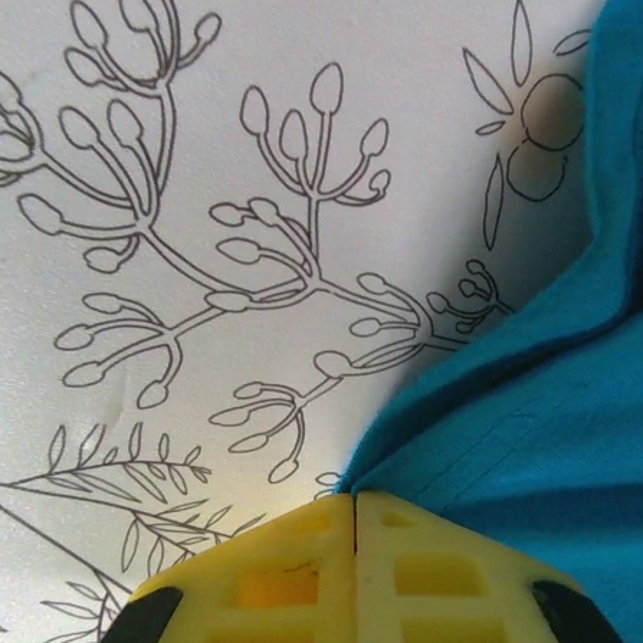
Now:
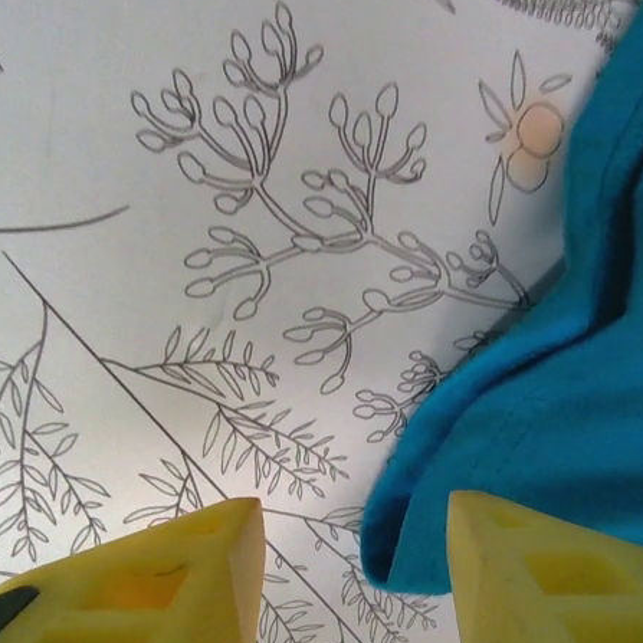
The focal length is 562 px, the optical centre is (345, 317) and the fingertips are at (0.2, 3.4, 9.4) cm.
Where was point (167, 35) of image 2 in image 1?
out of view
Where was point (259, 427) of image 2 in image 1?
[192, 531]
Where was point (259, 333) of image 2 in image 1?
[176, 421]
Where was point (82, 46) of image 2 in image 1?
out of view
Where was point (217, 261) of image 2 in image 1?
[102, 337]
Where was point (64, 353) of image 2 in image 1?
out of view
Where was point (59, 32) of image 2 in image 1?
out of view
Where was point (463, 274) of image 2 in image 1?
[451, 317]
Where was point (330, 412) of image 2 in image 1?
[283, 502]
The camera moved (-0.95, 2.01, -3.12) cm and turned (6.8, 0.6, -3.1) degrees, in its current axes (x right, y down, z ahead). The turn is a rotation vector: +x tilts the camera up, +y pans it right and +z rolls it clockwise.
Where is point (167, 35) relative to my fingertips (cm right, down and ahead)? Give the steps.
In image 1: out of view, so can't triangulate
Depth by eye ≈ 9.3 cm
Right of the camera = (x − centre x) × depth / focal length = (167 − 345) × 9.3 / 562 = -2.9 cm
Down from the camera = (y − centre y) × depth / focal length = (35 − 317) × 9.3 / 562 = -4.7 cm
From the fingertips = (right, down, depth) − fingertips = (-2.9, -4.7, 9.3) − (0.2, 3.4, 9.4) = (-3.1, -8.1, -0.1) cm
Is that point where the fingertips would close? no
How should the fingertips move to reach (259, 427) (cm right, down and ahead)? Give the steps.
In image 1: (192, 531)
Lens distortion: small
Corrected for the turn = (192, 531) rotated by (-6.8, -0.6, 3.1) degrees = (163, 603)
Parallax in y = 603 − 427 = 176 px
Pixels from centre = 603 − 317 = 286 px
Depth = (focal length × move down − pixels from centre × move ahead) / parallax = (562 × 2.01 − 286 × (-3.12)) / 176 = (1129.62 − (-892.32)) / 176 = 2021.94 / 176 = 11.5 cm
Right of the camera = (x − centre x) × depth / focal length = (259 − 345) × 11.5 / 562 = -1.8 cm
Down from the camera = (y − centre y) × depth / focal length = (427 − 317) × 11.5 / 562 = 2.3 cm
From the fingertips = (right, down, depth) − fingertips = (-1.8, 2.3, 11.5) − (0.2, 3.4, 9.4) = (-2.0, -1.1, 2.1) cm
Is that point where the fingertips would close? no
